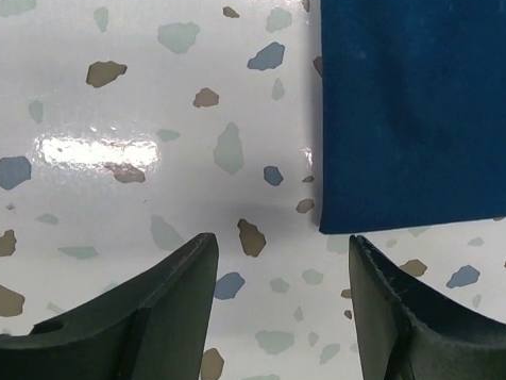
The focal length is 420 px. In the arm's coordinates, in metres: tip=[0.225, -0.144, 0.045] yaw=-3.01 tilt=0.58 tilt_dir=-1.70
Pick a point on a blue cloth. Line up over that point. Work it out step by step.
Blue cloth: at (481, 33)
Spot straight below the gripper: (271, 206)
Gap right in the picture ≈ 0.086 m
Gap up in the picture ≈ 0.073 m
Picture right, in the arm's axes = (cos(yaw), sin(yaw)) = (cos(-3.01), sin(-3.01)) = (-0.991, -0.131)
Picture up, in the arm's axes = (-sin(yaw), cos(yaw)) = (0.131, -0.991)
Move = gap right * picture right + gap up * picture up = 0.086 * (-0.991, -0.131) + 0.073 * (0.131, -0.991) = (-0.076, -0.084) m
Goal = tip + move = (0.225, -0.144) + (-0.076, -0.084) = (0.149, -0.228) m
Length of the move = sqrt((-0.076)^2 + (-0.084)^2) = 0.113 m
Already lined up (within 0.02 m)? 0.113 >= 0.02, so no
